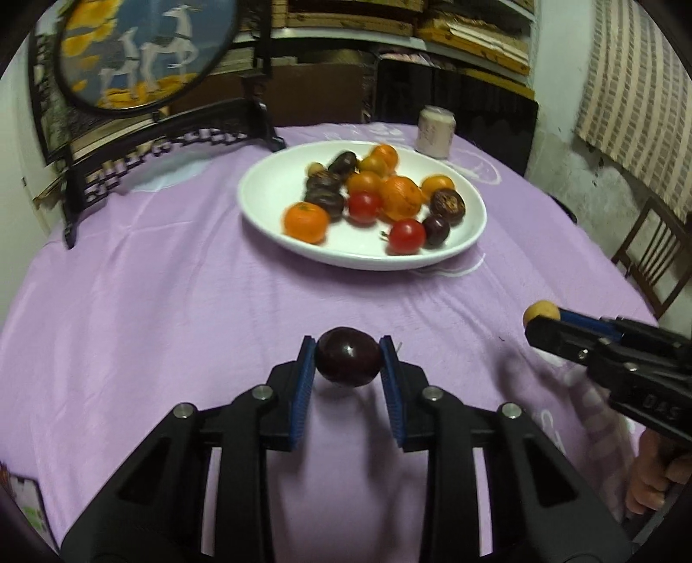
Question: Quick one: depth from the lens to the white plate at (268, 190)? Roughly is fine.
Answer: approximately 27 cm

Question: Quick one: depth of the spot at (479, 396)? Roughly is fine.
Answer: approximately 14 cm

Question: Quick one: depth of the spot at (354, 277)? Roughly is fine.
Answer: approximately 21 cm

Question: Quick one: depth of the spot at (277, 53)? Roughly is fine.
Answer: approximately 80 cm

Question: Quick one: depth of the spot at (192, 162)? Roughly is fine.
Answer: approximately 38 cm

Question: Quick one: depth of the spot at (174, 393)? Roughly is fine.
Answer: approximately 13 cm

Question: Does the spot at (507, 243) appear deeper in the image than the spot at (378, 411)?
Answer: yep

